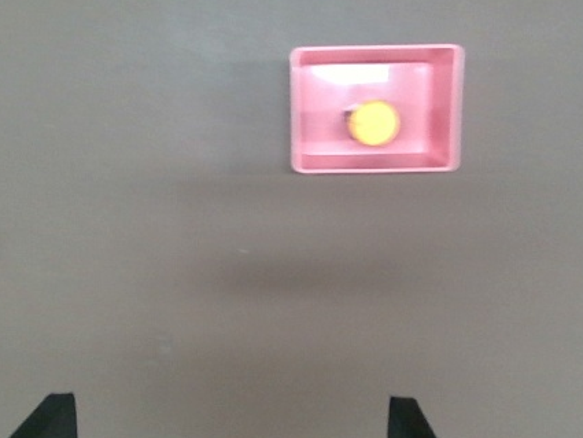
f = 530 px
[request] 100 centimeters — is pixel <154, 401> closer than that to the camera? True or false?
[reply] true
[request] 100 centimeters — is the yellow button at <375, 122> closer than that to the camera? True or false?
[reply] true
[request] 23 centimeters — is the pink box at <377, 164> closer than that to the camera? True or false?
[reply] false
[request] 40 centimeters — is pixel <109, 293> closer than that to the camera? True or false?
[reply] false
[request] 25 centimeters — is pixel <542, 426> closer than that to the camera? True or false?
[reply] false
[request] 34 centimeters — is pixel <288, 213> closer than that to the camera? True or false?
[reply] false
[request] Estimate the true distance between the yellow button at <375, 122> and pixel <109, 293>. Use cm.
[reply] 33.7 centimeters
[request] Estimate how far from the lens pixel <520, 127> is. Use cm.
[reply] 54.1 centimeters
